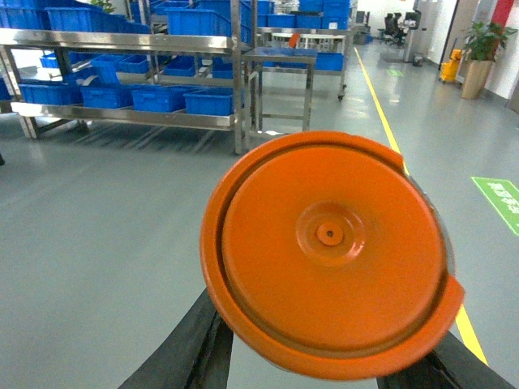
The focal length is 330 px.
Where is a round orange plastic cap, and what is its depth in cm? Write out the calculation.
Position in the image: (323, 250)
Edge pixels: (217, 307), (434, 212)
Span in pixels = √((434 - 217)² + (307 - 212)²) = 237 px
Actual span ≈ 4.8 cm
Distance from the camera = focal length · actual span / span in pixels = 330 · 4.8 / 237 = 6.7 cm
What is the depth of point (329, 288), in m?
0.07
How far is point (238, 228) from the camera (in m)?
0.07
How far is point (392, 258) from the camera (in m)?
0.07
